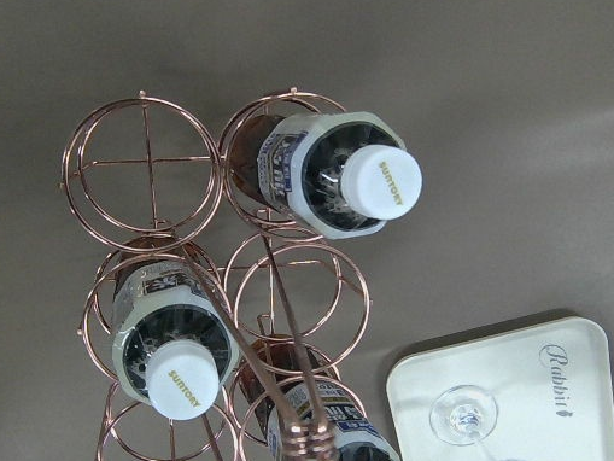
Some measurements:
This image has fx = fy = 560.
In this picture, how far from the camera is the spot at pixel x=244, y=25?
49.2cm
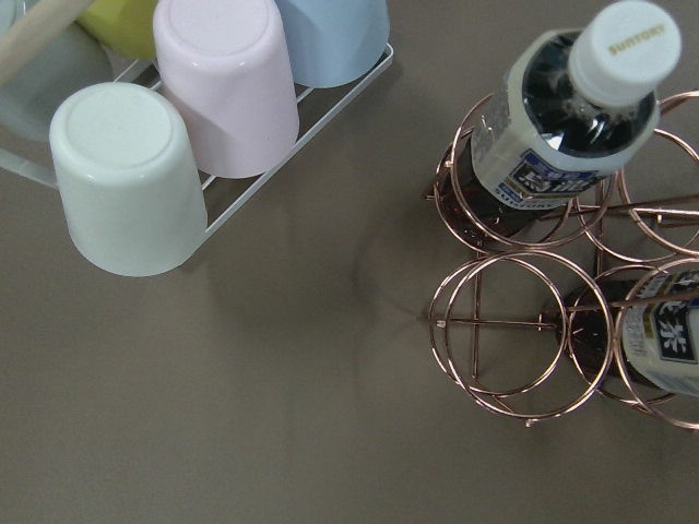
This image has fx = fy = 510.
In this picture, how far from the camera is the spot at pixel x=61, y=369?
37.3cm
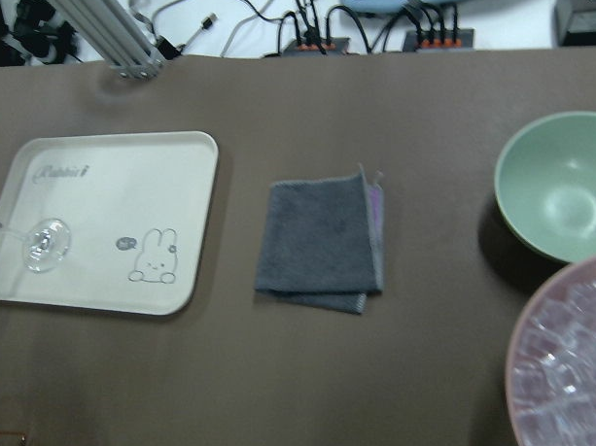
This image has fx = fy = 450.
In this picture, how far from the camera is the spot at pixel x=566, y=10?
55.8cm
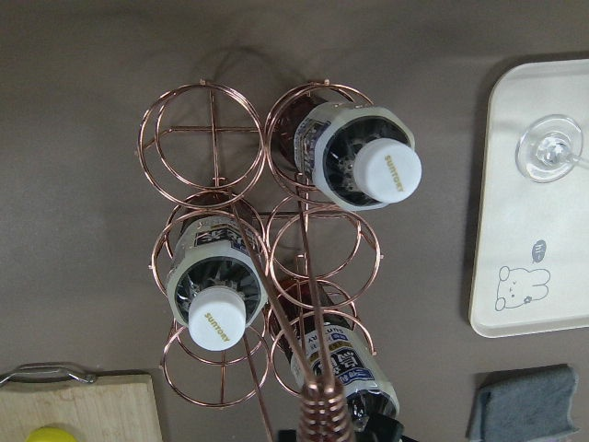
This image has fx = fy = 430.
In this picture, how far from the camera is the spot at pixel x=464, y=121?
41.7cm
